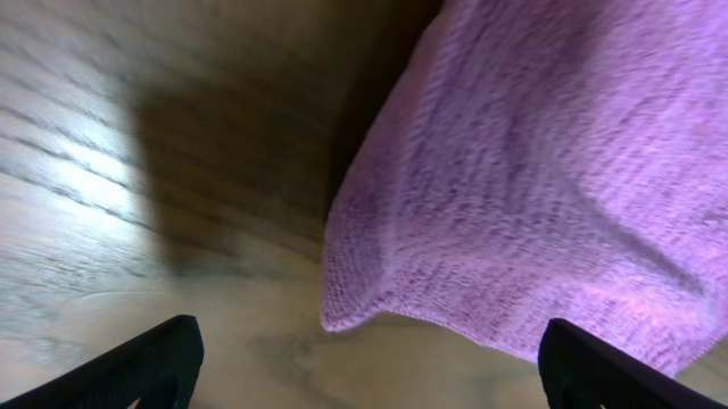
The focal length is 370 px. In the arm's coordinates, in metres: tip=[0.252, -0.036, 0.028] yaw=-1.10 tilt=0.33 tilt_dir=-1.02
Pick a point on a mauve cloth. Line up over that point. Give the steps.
Mauve cloth: pixel (514, 141)
Where the gripper would land: (324, 251)
Gap right in the picture ≈ 0.068 m
Gap up in the picture ≈ 0.037 m
Picture right, in the arm's axes = (cos(yaw), sin(yaw)) = (cos(-1.10), sin(-1.10)) = (0.454, -0.891)
Picture up, in the arm's axes = (-sin(yaw), cos(yaw)) = (0.891, 0.454)
Move = gap right × picture right + gap up × picture up = 0.068 × (0.454, -0.891) + 0.037 × (0.891, 0.454) = (0.064, -0.044) m
Target = tip + move = (0.252, -0.036) + (0.064, -0.044) = (0.316, -0.080) m
Length of the move = √(0.064² + (-0.044)²) = 0.078 m
Lined up already (within 0.02 m)? 0.078 ≥ 0.02, so no
